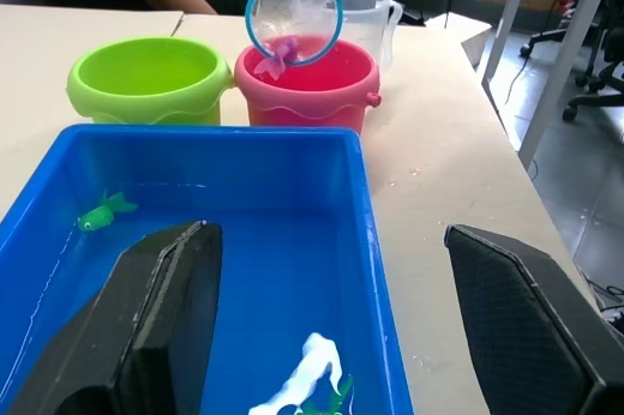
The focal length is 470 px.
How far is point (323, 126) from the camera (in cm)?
35.2
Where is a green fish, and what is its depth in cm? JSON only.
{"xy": [99, 217], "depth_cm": 32.1}
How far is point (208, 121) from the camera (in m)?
0.35
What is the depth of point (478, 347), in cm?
8.4
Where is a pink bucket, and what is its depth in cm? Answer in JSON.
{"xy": [317, 100], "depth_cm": 34.0}
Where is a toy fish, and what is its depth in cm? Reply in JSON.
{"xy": [286, 52], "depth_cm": 37.7}
